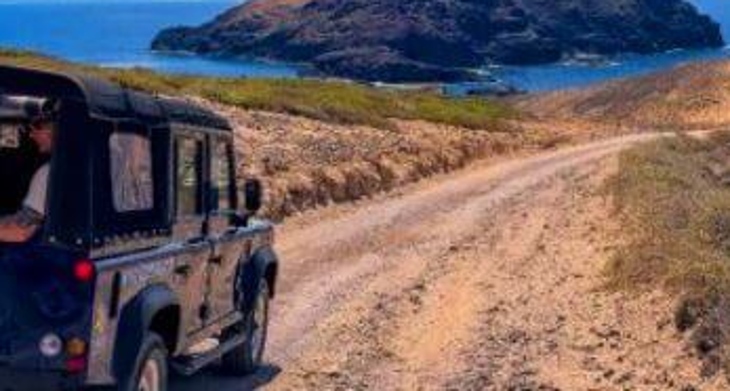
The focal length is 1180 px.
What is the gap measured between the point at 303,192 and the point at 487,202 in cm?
440

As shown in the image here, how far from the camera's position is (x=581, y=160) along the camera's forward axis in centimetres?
3821

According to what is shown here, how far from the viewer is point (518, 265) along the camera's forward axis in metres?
18.5

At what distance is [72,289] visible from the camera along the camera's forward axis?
24.7 ft

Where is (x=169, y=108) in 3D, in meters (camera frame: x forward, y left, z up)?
(9.58, 1.58, 0.71)

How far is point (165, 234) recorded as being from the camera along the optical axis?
30.2 ft

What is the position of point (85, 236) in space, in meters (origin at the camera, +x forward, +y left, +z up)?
(7.64, 1.78, -0.25)

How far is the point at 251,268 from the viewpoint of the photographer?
11.5m

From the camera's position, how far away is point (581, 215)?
77.8ft

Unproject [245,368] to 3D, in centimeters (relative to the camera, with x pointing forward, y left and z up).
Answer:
(1152, 114, -165)

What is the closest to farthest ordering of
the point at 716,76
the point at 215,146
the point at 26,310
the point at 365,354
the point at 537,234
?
1. the point at 26,310
2. the point at 215,146
3. the point at 365,354
4. the point at 537,234
5. the point at 716,76

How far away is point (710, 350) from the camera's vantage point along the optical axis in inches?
437

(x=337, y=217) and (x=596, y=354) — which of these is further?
(x=337, y=217)

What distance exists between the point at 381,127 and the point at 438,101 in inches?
697

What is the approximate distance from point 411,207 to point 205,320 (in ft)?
52.7

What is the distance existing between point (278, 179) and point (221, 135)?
46.8ft

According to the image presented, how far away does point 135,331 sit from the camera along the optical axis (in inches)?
321

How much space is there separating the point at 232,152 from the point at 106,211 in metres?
3.26

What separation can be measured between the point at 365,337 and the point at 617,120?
5710 cm

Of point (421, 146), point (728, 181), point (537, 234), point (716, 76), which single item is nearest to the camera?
point (537, 234)

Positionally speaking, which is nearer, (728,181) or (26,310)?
(26,310)

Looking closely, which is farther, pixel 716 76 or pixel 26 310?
pixel 716 76

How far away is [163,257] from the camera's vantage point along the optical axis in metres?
8.94
